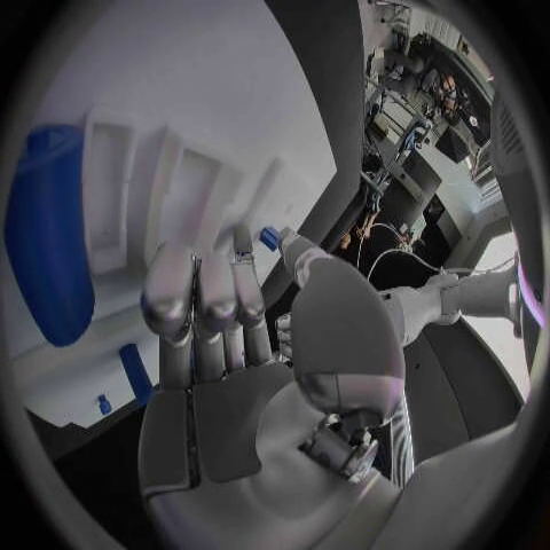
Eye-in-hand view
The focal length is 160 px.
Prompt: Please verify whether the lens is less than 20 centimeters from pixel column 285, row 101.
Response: yep

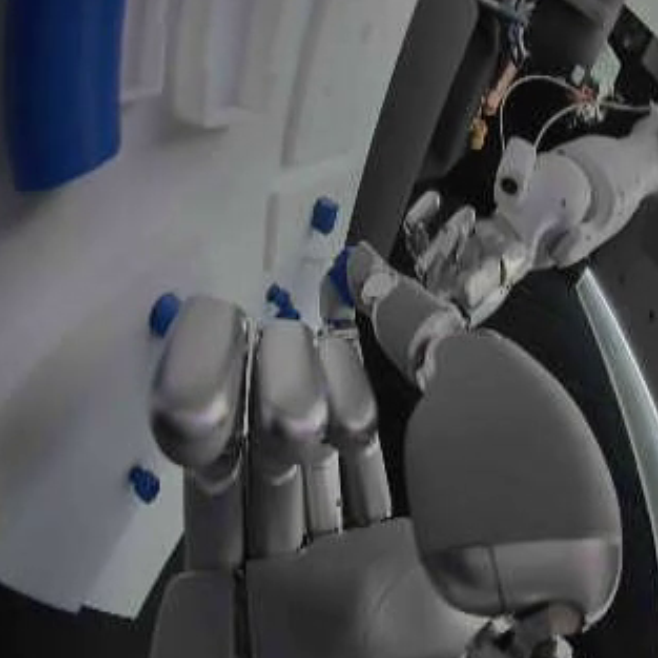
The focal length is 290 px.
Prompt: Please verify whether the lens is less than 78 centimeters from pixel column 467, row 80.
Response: nope

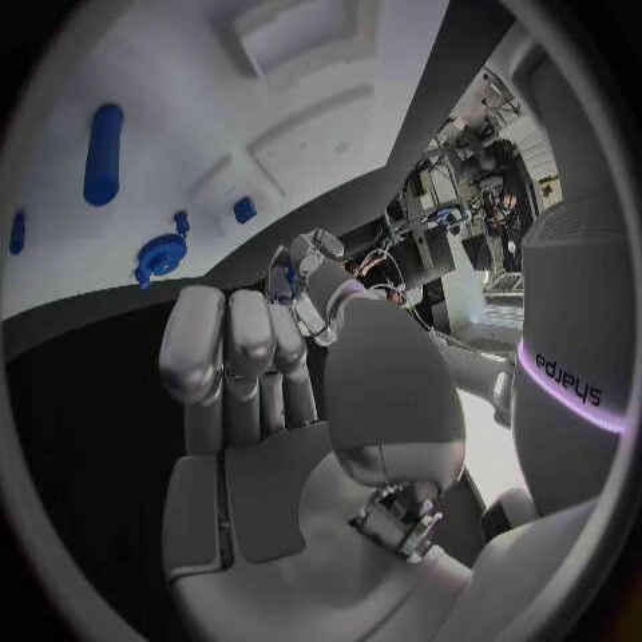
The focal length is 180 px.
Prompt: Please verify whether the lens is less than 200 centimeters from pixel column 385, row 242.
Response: yep

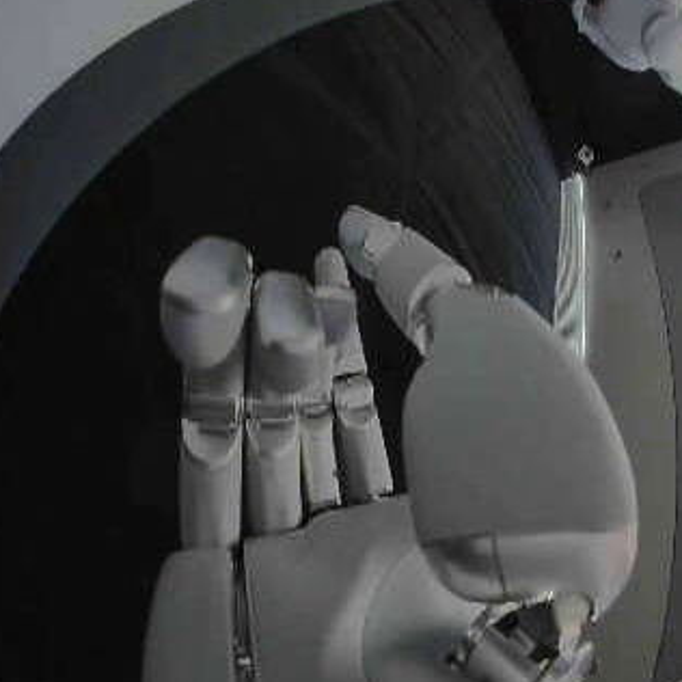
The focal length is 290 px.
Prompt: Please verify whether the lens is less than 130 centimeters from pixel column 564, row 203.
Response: nope

